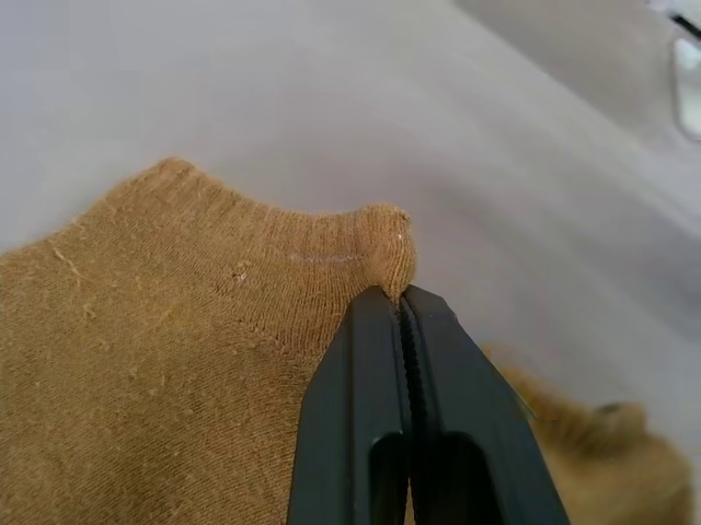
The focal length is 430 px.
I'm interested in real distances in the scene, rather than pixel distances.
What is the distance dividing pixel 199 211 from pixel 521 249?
125 mm

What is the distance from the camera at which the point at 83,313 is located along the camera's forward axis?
0.313 ft

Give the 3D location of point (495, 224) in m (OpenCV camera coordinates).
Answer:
(0.059, -0.017, 0.177)

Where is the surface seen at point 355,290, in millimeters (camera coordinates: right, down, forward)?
(1, 6, 106)

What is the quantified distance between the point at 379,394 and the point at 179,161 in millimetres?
95

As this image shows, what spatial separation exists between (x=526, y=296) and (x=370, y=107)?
0.333ft

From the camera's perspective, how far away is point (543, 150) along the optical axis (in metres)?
0.222

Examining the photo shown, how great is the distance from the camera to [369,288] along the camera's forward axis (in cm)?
9.2

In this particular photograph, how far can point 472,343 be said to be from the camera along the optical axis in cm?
7.1

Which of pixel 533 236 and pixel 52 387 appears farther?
pixel 533 236

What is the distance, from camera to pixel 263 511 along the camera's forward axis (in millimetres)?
86

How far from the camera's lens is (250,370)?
98mm

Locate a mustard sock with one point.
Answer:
(197, 338)

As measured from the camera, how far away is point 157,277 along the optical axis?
0.343 feet

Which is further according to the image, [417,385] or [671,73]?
[671,73]

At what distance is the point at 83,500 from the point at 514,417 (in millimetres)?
81

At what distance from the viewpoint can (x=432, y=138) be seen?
0.191 metres

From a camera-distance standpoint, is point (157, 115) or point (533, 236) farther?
point (533, 236)
